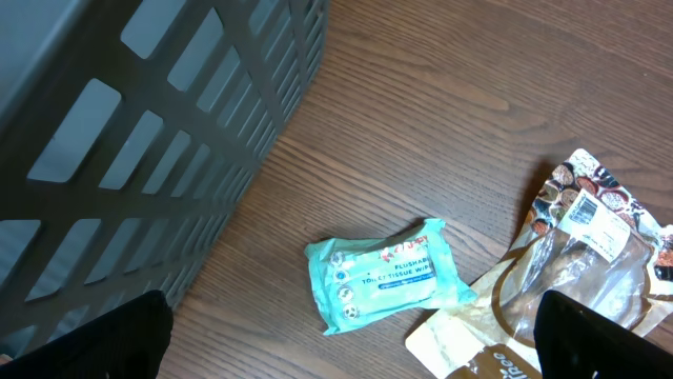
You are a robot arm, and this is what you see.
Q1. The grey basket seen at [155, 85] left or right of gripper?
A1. left

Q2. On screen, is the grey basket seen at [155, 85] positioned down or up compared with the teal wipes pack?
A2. up

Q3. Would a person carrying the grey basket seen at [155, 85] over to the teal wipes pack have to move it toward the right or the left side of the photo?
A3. right

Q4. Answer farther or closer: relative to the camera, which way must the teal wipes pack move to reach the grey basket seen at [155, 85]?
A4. closer

